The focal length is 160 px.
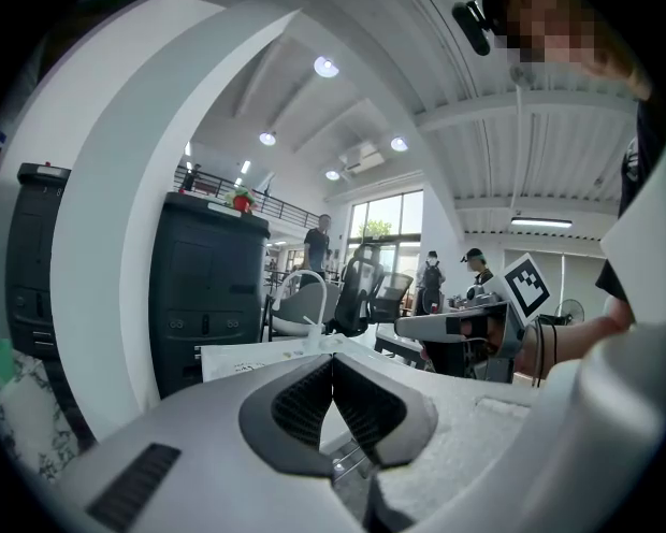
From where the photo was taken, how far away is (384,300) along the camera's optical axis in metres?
1.899

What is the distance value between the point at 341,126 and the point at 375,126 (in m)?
1.053

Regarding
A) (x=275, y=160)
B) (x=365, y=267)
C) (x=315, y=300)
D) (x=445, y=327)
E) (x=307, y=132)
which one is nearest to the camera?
(x=445, y=327)

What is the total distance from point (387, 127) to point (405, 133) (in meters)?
3.566

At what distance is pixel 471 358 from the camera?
0.460ft

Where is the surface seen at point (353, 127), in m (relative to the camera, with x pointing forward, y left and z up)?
(4.034, -0.631, 4.217)

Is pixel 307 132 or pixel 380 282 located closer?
pixel 380 282

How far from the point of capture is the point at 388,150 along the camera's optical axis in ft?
15.360

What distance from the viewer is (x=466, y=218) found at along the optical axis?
3.163m

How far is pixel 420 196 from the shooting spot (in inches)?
204.50

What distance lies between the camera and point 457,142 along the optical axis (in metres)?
1.419

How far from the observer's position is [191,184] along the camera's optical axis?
4.065 metres

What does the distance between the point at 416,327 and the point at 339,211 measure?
25.801 ft

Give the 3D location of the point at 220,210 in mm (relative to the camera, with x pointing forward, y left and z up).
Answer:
(525, 422, 215)

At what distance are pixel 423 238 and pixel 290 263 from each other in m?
5.188

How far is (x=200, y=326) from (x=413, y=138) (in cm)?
232.1

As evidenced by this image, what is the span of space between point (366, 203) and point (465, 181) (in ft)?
16.888

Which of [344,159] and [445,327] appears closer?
[445,327]

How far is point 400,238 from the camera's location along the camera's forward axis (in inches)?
220.84

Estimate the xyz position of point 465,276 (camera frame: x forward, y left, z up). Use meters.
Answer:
(3.677, -3.583, -0.262)

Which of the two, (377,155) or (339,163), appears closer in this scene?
(377,155)

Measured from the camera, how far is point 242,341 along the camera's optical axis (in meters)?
0.665

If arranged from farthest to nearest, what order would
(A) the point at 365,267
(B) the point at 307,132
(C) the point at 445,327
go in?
(B) the point at 307,132, (A) the point at 365,267, (C) the point at 445,327
